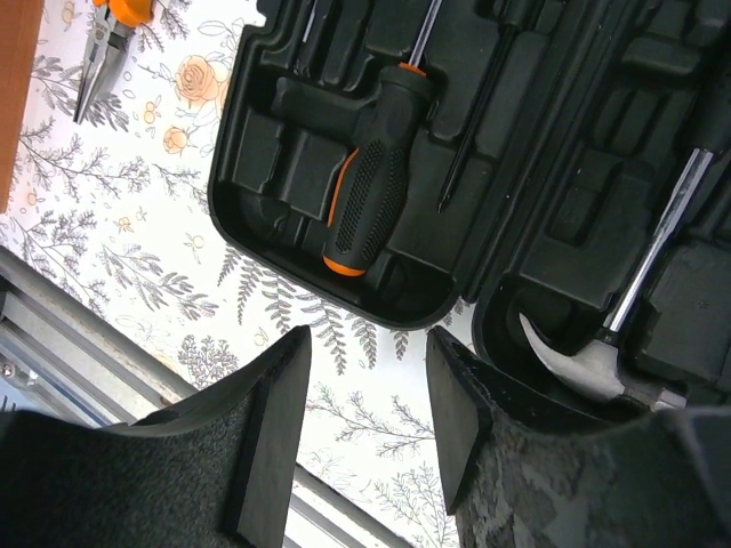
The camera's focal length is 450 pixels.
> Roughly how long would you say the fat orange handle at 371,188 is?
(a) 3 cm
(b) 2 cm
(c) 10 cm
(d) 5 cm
c
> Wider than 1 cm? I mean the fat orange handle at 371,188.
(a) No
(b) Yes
b
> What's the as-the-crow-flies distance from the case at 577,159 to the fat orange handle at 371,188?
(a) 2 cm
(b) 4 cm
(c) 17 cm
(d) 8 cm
d
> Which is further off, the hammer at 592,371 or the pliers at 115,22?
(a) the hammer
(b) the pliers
b
